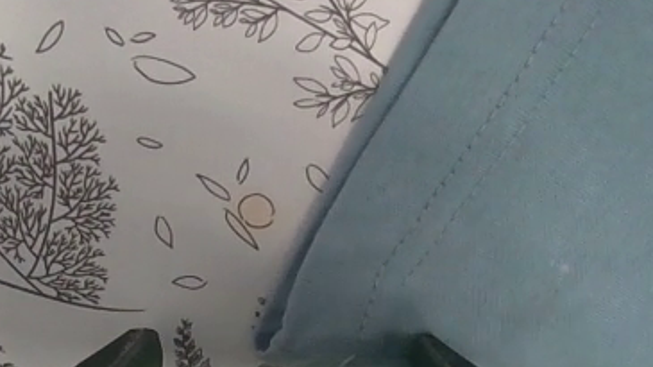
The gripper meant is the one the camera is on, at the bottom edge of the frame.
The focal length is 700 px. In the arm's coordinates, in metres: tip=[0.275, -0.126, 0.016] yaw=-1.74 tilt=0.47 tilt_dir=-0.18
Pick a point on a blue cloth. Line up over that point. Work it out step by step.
Blue cloth: pixel (605, 179)
Where the gripper would land: (280, 344)
Gap right in the image ~ 0.062 m
Gap up in the image ~ 0.038 m
Image right, in the arm's axes = (cos(yaw), sin(yaw)) = (cos(-1.74), sin(-1.74)) = (-0.168, -0.986)
Image up, in the arm's axes = (-sin(yaw), cos(yaw)) = (0.986, -0.168)
Move = gap right * image right + gap up * image up = 0.062 * (-0.168, -0.986) + 0.038 * (0.986, -0.168) = (0.027, -0.068) m
Target = tip + move = (0.275, -0.126) + (0.027, -0.068) = (0.302, -0.194) m
Length of the move = sqrt(0.027**2 + (-0.068)**2) = 0.073 m
Already lined up (within 0.02 m)? 0.073 >= 0.02, so no
